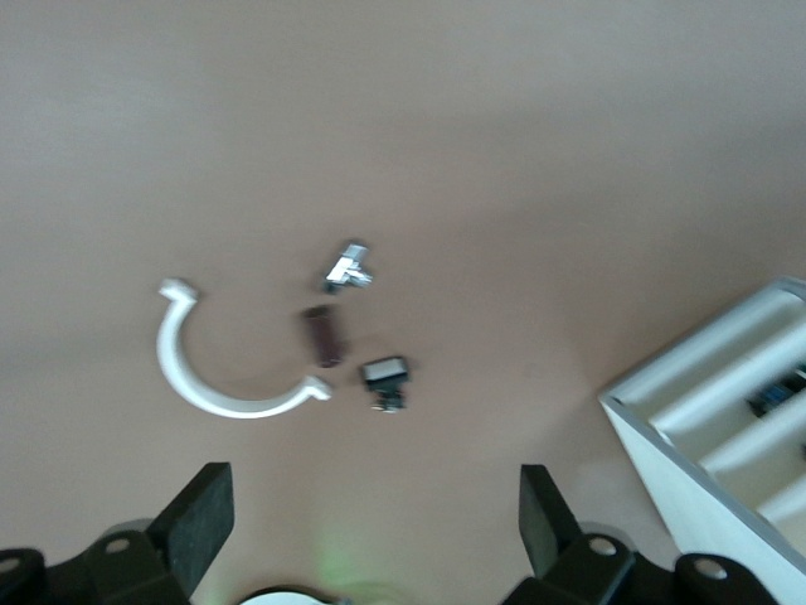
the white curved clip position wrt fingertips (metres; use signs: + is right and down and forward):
(-0.207, -0.046, 0.311)
